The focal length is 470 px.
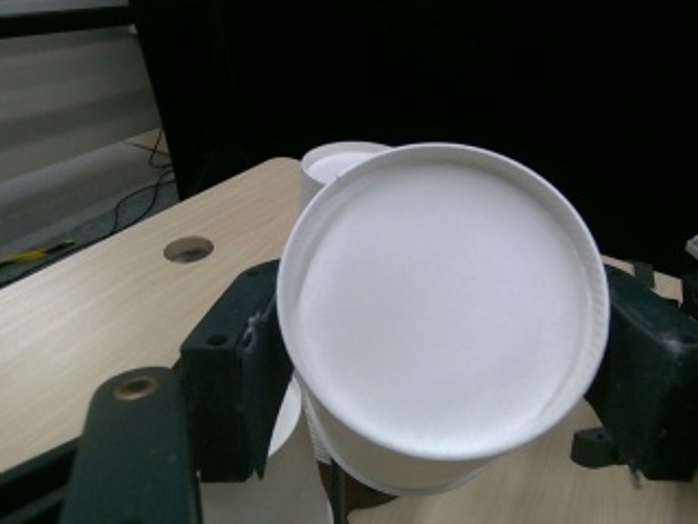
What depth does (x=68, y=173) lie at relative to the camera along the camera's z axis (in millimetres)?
1741

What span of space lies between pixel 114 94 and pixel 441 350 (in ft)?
6.08

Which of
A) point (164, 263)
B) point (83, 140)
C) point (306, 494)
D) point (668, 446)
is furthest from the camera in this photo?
point (83, 140)

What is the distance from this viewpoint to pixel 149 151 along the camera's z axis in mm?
1985

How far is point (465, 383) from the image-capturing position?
0.246 ft

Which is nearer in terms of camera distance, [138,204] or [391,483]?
[391,483]

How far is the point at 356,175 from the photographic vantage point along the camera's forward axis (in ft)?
0.28

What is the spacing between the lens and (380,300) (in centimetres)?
8.0

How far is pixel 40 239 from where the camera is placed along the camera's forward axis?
5.381 feet

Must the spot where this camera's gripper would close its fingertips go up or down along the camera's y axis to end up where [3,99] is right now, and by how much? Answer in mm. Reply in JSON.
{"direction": "up", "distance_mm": 463}

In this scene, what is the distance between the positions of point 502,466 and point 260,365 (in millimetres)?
286

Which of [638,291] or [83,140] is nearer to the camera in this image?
[638,291]

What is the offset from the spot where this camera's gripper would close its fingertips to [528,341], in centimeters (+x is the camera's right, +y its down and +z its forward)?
(1.1, 0.7, -3.5)

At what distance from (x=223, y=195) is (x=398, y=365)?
1.835ft

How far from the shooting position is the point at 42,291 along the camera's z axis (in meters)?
0.44

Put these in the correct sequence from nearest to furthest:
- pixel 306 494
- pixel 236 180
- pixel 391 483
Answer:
pixel 391 483, pixel 306 494, pixel 236 180

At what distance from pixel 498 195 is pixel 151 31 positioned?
4.459 ft

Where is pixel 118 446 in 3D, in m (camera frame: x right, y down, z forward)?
(-0.027, 0.022, 0.058)

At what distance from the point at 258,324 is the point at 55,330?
0.40 metres

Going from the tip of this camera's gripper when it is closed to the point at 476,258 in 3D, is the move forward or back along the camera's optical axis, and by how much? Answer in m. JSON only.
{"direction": "back", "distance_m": 0.030}

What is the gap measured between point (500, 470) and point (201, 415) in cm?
28.9

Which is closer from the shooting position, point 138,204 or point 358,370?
point 358,370

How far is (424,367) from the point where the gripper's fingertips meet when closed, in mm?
37

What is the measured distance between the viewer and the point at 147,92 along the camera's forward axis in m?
1.74

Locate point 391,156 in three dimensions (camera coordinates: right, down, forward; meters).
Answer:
(0.008, -0.019, 0.085)

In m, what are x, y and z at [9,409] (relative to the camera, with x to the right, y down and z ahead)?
(-0.234, 0.102, 0.342)

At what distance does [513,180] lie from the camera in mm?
85
